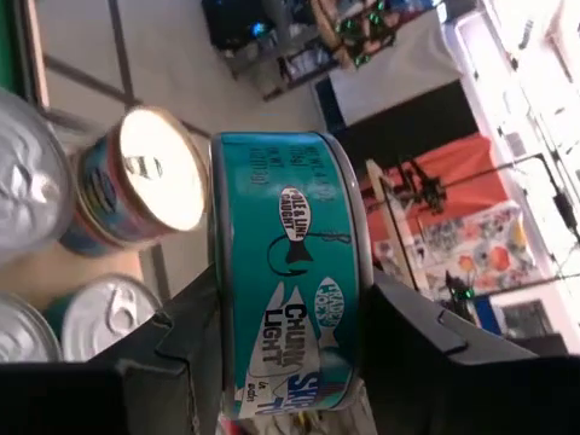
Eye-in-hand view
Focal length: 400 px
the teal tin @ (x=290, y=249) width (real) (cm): 3.4
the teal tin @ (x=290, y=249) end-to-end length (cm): 6.9
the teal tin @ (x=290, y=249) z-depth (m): 0.086
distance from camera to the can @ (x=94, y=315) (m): 0.237
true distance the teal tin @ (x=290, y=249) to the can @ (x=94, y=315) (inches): 7.5
